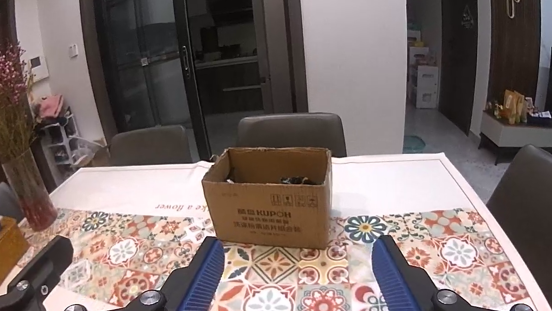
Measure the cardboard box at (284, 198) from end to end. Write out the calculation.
Real span ~ 23.7 cm
Endpoints: (205, 198), (331, 198)
Span in pixels = 331 - 205 = 126 px
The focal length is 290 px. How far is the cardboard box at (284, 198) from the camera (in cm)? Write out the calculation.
Distance = focal length * real span / span in pixels = 290 * 23.7 / 126 = 54.5 cm
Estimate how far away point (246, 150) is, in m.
0.63
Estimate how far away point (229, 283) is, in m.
0.48
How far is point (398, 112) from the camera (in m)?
1.64
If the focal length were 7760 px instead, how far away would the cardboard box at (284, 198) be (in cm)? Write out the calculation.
Distance = focal length * real span / span in pixels = 7760 * 23.7 / 126 = 1459.6 cm
